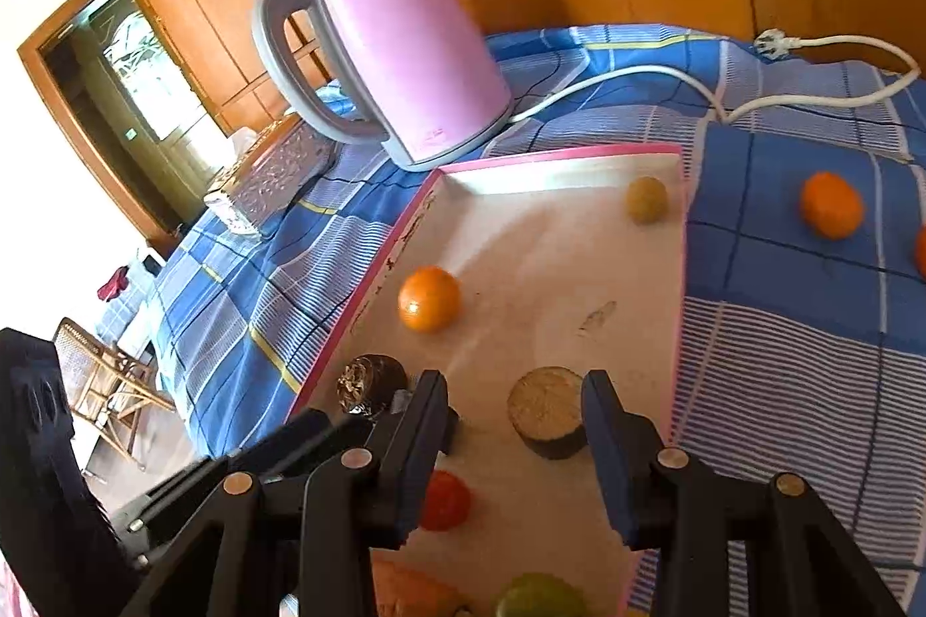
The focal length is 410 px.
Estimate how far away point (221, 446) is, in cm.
24.6
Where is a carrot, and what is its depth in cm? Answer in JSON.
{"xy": [408, 598], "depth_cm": 11.5}
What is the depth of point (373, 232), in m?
0.34
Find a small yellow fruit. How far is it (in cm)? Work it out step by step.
Location: (645, 200)
Opposite edges: (647, 176), (647, 225)
Apparent size = 225 - 176 = 49 px
Physical size ≈ 2.9 cm
Depth = focal length · physical size / apparent size = 410 · 2.9 / 49 = 24.3 cm
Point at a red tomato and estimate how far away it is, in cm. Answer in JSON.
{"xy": [444, 501], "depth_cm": 15.1}
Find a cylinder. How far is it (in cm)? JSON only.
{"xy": [548, 412], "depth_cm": 15.5}
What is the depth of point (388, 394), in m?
0.20
